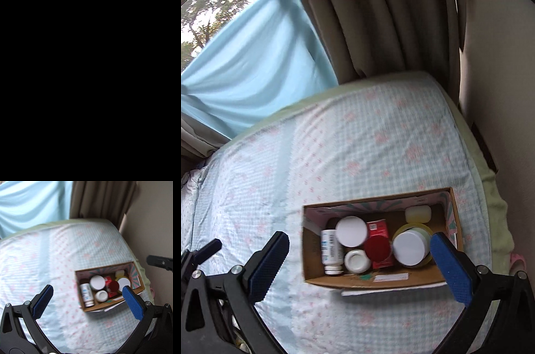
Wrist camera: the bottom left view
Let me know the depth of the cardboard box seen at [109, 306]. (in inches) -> 11.8in
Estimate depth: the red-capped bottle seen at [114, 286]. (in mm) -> 347mm
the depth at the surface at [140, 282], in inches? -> 13.5in
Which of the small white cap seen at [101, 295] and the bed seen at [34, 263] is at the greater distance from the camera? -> The bed
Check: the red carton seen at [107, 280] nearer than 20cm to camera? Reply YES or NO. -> NO
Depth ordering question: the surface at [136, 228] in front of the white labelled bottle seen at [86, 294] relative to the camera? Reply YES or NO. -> NO
